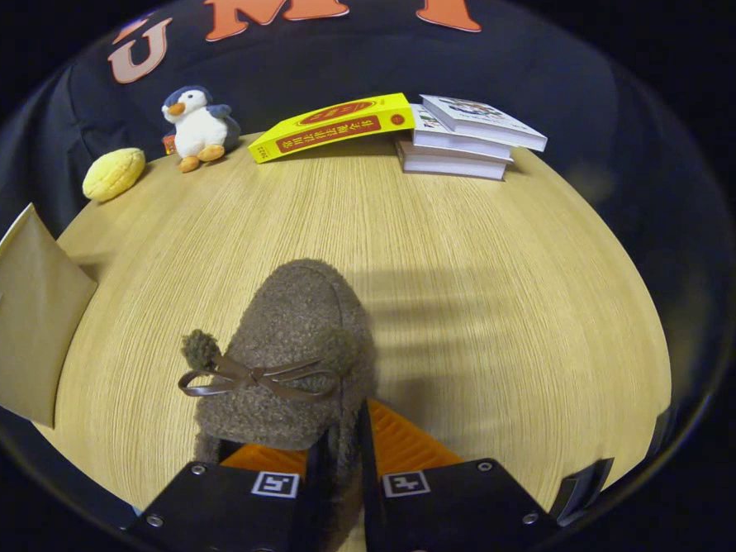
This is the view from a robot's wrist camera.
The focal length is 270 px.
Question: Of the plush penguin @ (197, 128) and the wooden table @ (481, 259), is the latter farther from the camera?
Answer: no

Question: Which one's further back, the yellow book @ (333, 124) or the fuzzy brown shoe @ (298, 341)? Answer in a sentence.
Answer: The yellow book is more distant.

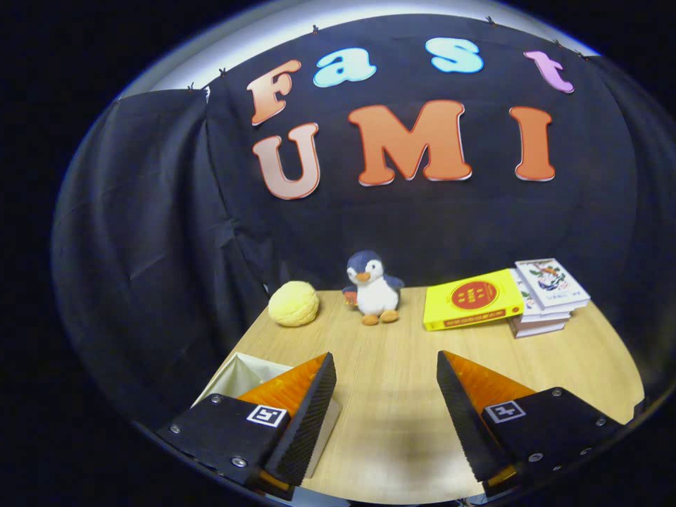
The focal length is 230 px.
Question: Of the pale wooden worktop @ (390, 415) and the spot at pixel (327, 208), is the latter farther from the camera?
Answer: yes

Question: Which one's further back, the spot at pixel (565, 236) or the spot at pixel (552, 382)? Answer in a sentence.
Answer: The spot at pixel (565, 236) is more distant.

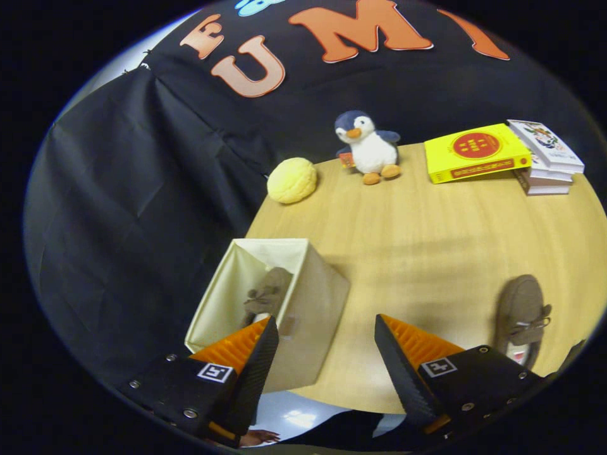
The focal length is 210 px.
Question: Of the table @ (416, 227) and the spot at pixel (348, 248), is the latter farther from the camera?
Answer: yes

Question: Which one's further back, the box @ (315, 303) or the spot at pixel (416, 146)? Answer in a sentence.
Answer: The spot at pixel (416, 146) is more distant.

